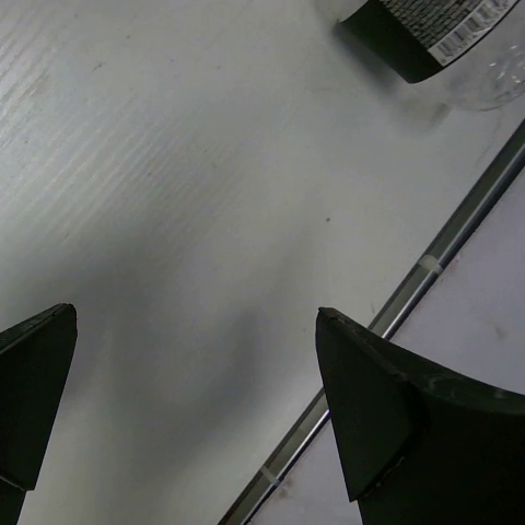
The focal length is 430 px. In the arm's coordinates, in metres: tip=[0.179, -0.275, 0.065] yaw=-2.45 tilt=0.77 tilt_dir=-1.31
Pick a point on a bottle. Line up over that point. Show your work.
Bottle: at (469, 54)
Spot straight below the gripper: (155, 282)
Gap right in the picture ≈ 0.113 m
Gap up in the picture ≈ 0.094 m
Picture right, in the arm's axes = (cos(yaw), sin(yaw)) = (cos(-2.45), sin(-2.45)) = (-0.770, -0.638)
Picture up, in the arm's axes = (-sin(yaw), cos(yaw)) = (0.638, -0.770)
Move = gap right · picture right + gap up · picture up = 0.113 · (-0.770, -0.638) + 0.094 · (0.638, -0.770) = (-0.027, -0.144) m
Goal = tip + move = (0.179, -0.275) + (-0.027, -0.144) = (0.152, -0.419) m
Distance to move = √((-0.027)² + (-0.144)²) = 0.147 m
Already lined up (within 0.02 m)? 0.147 ≥ 0.02, so no
